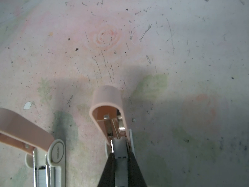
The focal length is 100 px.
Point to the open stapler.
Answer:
(107,100)

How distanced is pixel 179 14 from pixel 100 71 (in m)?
0.13

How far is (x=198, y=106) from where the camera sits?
4.88 inches

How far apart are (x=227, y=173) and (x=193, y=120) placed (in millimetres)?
57

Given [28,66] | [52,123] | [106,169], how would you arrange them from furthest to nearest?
[28,66] > [52,123] > [106,169]

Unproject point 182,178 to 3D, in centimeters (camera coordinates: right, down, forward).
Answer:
(6.1, 8.4, 11.0)

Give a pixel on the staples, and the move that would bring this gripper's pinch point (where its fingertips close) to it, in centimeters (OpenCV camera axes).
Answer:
[120, 165], offset (0.1, -0.1, -1.0)

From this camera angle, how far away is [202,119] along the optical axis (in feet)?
0.40

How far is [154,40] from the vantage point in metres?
0.14

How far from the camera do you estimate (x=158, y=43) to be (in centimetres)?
14.4

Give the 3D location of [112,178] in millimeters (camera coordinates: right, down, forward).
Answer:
(-8, 50, 65)

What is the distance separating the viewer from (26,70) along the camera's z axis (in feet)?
0.49

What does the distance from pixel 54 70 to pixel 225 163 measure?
0.756 feet

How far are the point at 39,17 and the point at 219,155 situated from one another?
0.30 m

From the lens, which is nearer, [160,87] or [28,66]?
[160,87]

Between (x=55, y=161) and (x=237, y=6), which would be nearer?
(x=55, y=161)

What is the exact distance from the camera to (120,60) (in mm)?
143

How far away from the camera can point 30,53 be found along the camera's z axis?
0.16 metres

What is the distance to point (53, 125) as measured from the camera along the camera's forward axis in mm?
131
